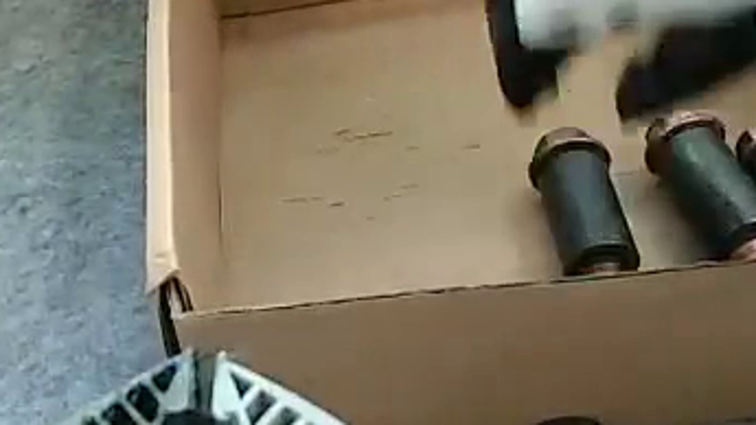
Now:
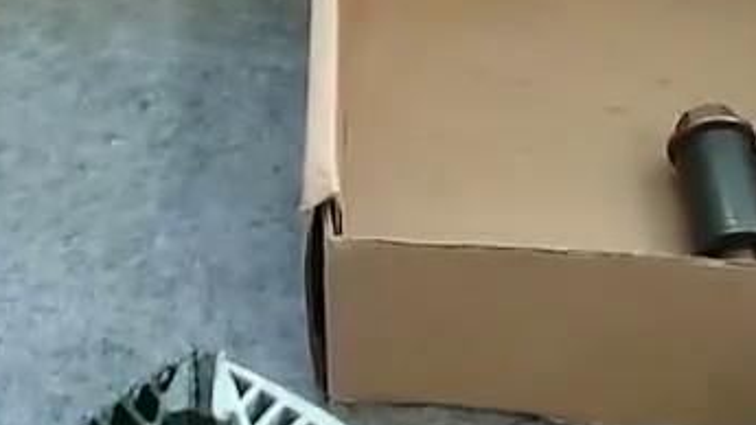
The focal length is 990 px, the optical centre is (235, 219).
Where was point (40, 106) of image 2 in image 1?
out of view
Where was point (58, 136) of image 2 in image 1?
out of view
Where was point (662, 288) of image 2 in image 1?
[497, 313]
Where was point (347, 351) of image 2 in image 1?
hidden
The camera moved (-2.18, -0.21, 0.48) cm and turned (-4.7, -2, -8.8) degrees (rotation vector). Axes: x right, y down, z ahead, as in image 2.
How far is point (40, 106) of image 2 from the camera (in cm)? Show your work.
In image 1: out of view, so can't triangulate
Depth ≈ 27.7 cm
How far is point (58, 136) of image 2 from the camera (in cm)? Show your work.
In image 1: out of view, so can't triangulate
Depth ≈ 27.0 cm
